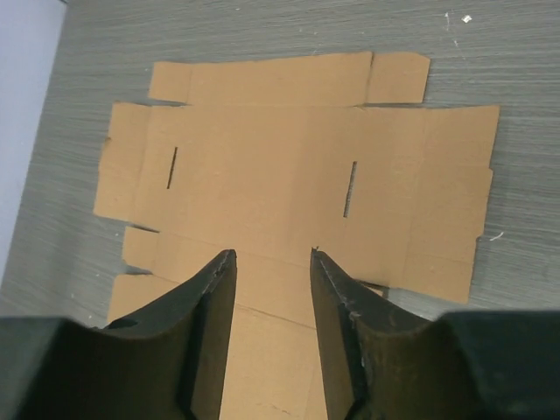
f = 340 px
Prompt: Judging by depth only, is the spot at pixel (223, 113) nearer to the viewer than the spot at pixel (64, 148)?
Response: Yes.

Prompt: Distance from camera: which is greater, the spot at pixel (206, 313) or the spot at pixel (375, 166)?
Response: The spot at pixel (375, 166).

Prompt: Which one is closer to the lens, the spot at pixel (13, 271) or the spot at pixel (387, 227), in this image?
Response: Should be the spot at pixel (387, 227).

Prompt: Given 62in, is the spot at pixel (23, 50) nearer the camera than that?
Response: Yes.

